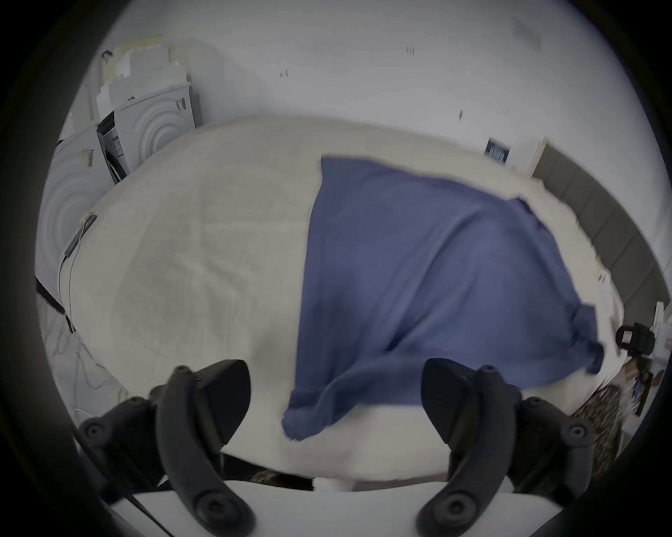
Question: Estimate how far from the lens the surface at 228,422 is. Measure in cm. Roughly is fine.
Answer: Close to 6 cm.

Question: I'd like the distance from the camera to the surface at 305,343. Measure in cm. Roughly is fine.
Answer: About 17 cm.

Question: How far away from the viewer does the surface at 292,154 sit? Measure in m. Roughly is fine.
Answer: It's about 0.42 m away.

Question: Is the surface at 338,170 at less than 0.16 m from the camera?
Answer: no

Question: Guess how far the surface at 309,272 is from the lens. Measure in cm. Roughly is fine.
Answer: Roughly 22 cm.

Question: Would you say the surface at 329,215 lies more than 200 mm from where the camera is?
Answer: yes

